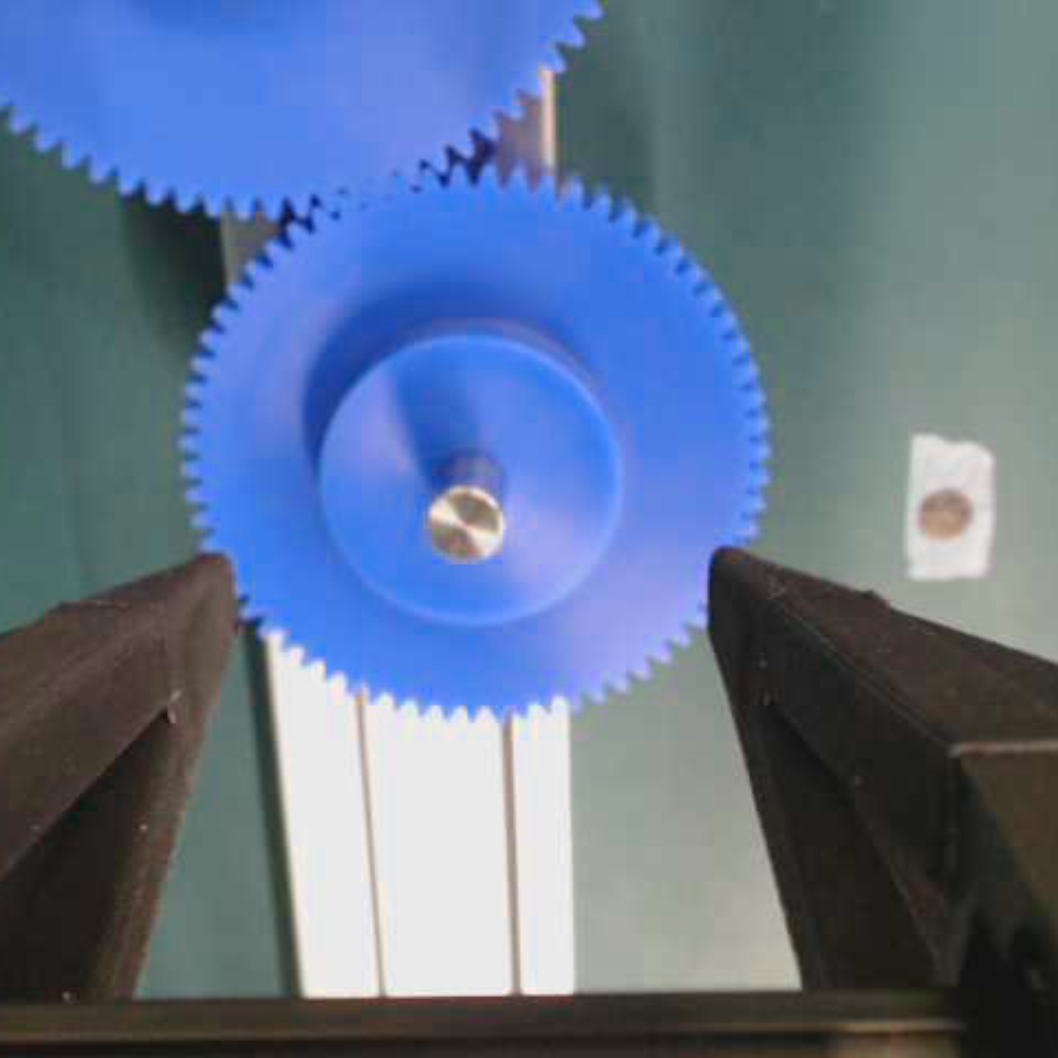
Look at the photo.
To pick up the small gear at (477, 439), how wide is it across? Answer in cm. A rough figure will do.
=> about 10 cm
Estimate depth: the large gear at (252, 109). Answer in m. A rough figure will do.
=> about 0.22 m
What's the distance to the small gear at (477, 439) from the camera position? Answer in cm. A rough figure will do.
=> about 23 cm
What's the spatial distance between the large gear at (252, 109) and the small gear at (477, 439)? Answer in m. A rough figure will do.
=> about 0.06 m
